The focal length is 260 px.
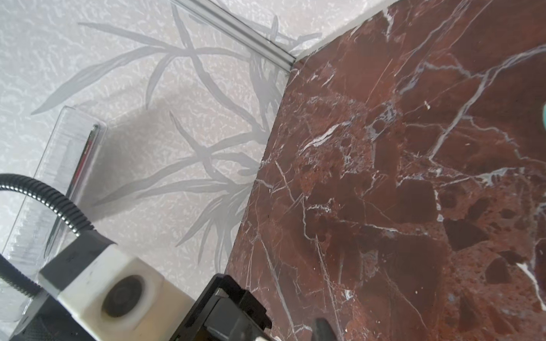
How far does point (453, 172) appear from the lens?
0.716 feet

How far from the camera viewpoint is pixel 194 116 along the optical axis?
0.633m

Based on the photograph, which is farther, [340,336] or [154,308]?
[340,336]

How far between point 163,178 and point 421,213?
0.553m

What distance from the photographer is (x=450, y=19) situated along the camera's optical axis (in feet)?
0.900

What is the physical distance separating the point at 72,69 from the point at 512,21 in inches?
26.99

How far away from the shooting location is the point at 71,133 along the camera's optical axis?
0.442 m

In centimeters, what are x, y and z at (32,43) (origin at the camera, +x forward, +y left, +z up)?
(50.8, 45.5, 22.6)

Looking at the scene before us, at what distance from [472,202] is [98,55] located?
0.671m

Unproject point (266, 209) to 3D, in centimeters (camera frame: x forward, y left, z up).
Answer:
(51.3, 1.2, -7.4)

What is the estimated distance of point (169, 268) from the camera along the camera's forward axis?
2.092 ft

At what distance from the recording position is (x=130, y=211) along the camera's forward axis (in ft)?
1.948

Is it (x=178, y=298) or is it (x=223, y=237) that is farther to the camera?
(x=223, y=237)

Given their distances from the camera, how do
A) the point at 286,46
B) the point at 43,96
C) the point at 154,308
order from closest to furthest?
the point at 154,308, the point at 43,96, the point at 286,46

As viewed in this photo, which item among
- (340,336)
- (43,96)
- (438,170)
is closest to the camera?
(438,170)

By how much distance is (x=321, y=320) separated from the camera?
8.5 centimetres

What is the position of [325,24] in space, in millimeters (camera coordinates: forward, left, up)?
(530, -107, 275)

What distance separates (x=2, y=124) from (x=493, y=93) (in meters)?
0.748

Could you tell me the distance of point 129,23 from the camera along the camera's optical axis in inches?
22.32

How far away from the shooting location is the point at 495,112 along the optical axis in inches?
8.09

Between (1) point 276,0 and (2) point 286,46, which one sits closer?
(1) point 276,0

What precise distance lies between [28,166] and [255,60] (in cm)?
53.2

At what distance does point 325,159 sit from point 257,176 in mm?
250
